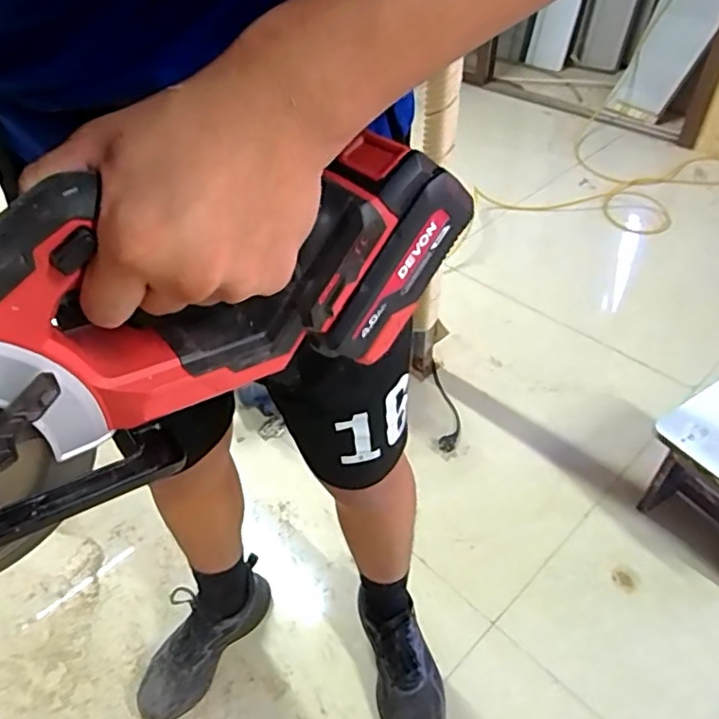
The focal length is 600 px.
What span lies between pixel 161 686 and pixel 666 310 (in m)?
1.740

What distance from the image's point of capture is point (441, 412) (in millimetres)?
1459

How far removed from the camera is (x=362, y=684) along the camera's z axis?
103.0 cm

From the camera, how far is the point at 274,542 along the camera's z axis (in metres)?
1.226

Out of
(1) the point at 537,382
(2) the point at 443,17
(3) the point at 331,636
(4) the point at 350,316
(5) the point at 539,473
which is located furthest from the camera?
(1) the point at 537,382

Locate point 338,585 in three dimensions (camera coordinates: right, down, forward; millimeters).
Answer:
(-44, 439, 1165)

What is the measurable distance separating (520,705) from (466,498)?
0.395m

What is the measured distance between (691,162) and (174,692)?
2.362 metres

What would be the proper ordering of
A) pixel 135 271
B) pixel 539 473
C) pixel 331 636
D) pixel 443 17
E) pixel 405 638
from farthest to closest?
pixel 539 473 → pixel 331 636 → pixel 405 638 → pixel 443 17 → pixel 135 271

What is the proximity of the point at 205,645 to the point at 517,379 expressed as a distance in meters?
0.954

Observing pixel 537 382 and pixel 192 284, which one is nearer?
pixel 192 284

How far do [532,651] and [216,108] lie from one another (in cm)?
111.5

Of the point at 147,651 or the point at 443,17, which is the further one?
the point at 147,651

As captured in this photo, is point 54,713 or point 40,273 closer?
point 40,273

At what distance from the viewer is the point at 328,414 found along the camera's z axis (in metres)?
0.569

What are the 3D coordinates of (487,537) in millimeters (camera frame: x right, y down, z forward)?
(257, 360, 1233)

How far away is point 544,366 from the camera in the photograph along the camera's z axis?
1.573 meters

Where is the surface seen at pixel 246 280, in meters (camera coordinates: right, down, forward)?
(-0.047, -0.033, 0.243)

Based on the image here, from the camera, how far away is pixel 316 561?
1.200 meters

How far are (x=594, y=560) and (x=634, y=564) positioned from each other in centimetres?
7.1

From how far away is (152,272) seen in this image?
21.7cm

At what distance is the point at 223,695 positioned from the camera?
101.8cm

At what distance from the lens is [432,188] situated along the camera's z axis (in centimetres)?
31.4
